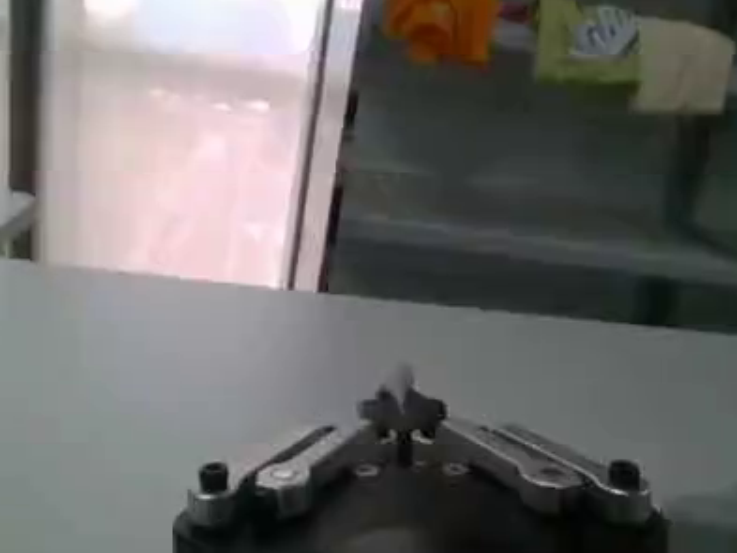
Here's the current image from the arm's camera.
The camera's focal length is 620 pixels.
the surface at column 152, row 327 vs the surface at column 619, row 145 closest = surface at column 152, row 327
viewer distance to the surface at column 74, row 192 (meters) = 1.56
camera-to-surface at column 415, row 197 distance (meters) = 1.27
the surface at column 364, row 259 to the surface at column 149, row 244 straight line (meters) = 0.60
range the surface at column 152, row 327 to the surface at column 165, row 30 (meters) = 1.24
the surface at column 364, row 259 depth value (meters) = 1.46
the surface at column 149, row 244 distance to camera (meters) = 1.63
camera depth of the surface at column 165, row 30 (meters) = 1.46
